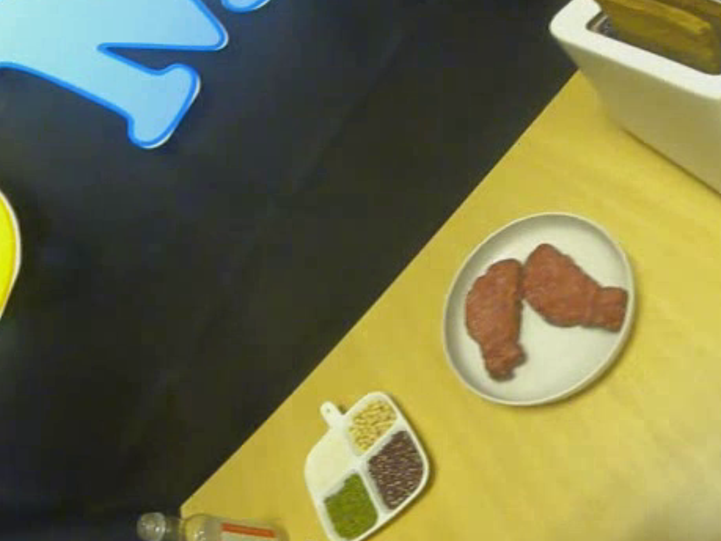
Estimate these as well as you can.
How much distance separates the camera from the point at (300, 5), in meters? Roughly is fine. about 0.54 m
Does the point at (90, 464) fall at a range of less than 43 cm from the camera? no
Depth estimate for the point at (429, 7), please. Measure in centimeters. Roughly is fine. about 59 cm
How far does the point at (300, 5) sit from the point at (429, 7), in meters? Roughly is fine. about 0.17 m
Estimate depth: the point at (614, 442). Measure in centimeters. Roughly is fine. about 36 cm
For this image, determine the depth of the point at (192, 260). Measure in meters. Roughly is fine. about 0.62 m
